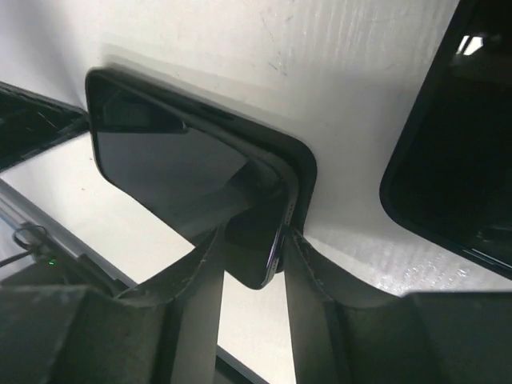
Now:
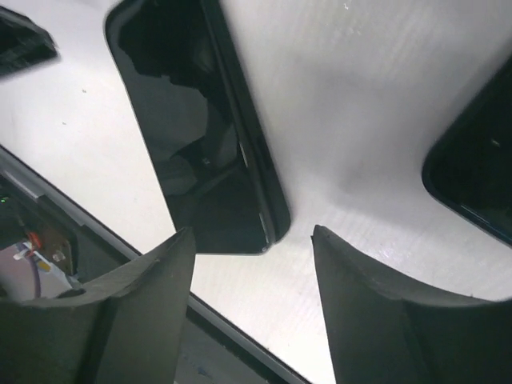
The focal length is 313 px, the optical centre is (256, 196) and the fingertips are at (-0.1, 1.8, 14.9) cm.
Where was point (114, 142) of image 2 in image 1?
[121, 201]
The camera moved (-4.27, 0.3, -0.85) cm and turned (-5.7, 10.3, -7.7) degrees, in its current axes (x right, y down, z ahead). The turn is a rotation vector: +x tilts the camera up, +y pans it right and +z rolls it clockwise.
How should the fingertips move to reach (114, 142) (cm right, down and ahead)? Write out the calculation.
Match in image 1: (121, 201)
Lens distortion: small
Corrected for the turn = (121, 201) rotated by (5.7, -10.3, 7.7) degrees = (50, 144)
Parallax in x = 50 - 114 = -64 px
Pixels from centre = 50 - 256 = -206 px
Depth = (focal length * move right - pixels from centre * move ahead) / parallax = (313 * (-4.27) - (-206) * (-0.85)) / (-64) = (-1336.51 - 175.1) / (-64) = -1511.61 / (-64) = 23.6 cm
Right of the camera: about -10.9 cm
Down from the camera: about -4.1 cm
From the fingertips = (right, down, depth) - fingertips = (-10.9, -4.1, 23.6) - (-0.1, 1.8, 14.9) = (-10.8, -5.9, 8.7) cm
Between the fingers? no
